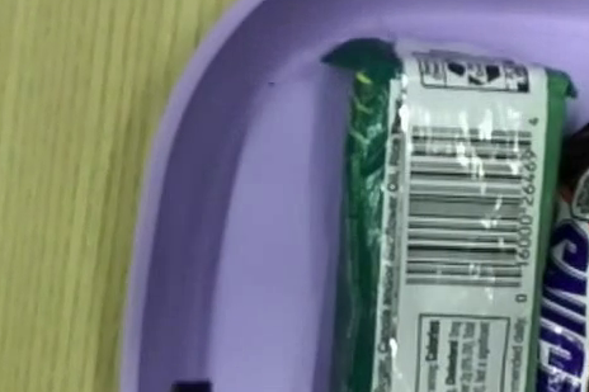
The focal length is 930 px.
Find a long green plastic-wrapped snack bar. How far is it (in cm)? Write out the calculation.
Pixel: (456, 112)
Edges: (337, 319), (534, 330)
Size in pixels = √((534 − 337)² + (330 − 319)²) = 197 px
Physical size ≈ 4.2 cm
Depth = focal length × physical size / size in pixels = 930 × 4.2 / 197 = 19.8 cm
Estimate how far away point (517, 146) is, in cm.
19.0
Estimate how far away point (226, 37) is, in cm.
17.5
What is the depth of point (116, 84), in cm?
20.4
